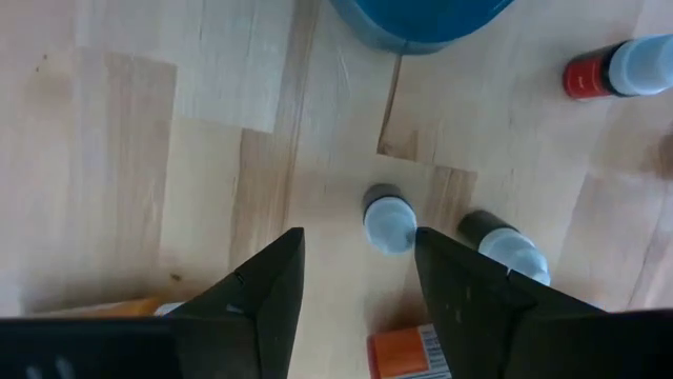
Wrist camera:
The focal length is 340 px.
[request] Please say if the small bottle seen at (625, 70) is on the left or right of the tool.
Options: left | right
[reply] right
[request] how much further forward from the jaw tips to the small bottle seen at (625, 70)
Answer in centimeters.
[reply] 1.6 centimetres
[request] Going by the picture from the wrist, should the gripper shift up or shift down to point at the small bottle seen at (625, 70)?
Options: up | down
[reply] up
